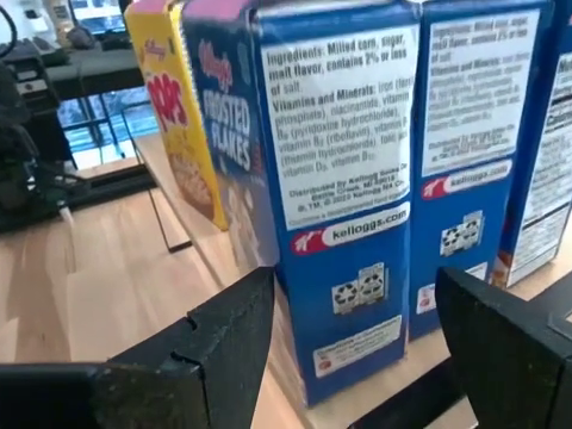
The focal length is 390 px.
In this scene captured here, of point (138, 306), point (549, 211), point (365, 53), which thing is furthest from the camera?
point (138, 306)

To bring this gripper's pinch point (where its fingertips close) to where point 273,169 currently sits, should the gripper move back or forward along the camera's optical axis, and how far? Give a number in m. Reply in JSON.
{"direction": "back", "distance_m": 0.022}

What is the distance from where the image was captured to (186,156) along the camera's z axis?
236mm

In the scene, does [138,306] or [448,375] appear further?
[138,306]

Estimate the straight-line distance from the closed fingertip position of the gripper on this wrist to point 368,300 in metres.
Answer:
0.01

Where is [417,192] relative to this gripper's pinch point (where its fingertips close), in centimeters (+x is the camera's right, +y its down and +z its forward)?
(1.8, -2.5, 0.5)

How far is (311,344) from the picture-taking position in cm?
11.3

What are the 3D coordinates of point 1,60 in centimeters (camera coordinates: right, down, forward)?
(-28.1, -15.3, 41.0)

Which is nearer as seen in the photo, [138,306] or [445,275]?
[445,275]

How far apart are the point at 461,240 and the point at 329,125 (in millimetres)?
75

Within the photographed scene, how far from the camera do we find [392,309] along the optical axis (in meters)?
0.12

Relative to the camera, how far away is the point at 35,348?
38.3 cm

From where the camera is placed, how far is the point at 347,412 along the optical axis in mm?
129

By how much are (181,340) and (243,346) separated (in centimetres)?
1.7

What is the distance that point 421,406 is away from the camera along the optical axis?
0.12 m

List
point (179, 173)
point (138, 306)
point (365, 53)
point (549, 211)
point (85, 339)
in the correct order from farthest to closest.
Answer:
point (138, 306), point (85, 339), point (179, 173), point (549, 211), point (365, 53)

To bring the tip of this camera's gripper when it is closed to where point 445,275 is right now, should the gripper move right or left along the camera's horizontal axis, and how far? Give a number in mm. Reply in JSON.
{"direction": "right", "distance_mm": 19}

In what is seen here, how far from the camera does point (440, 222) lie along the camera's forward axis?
0.12m

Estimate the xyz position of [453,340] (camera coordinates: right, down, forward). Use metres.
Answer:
(0.040, 0.030, 0.090)

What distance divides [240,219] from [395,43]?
0.236 feet

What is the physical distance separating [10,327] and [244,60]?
452mm

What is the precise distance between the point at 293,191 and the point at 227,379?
0.04 metres

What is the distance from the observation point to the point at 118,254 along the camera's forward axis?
50.6 centimetres

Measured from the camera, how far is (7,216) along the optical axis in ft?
1.91

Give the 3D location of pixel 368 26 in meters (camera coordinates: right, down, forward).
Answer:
(0.017, -0.039, 0.078)

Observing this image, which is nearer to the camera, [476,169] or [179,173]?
[476,169]

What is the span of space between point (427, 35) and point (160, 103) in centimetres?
18.4
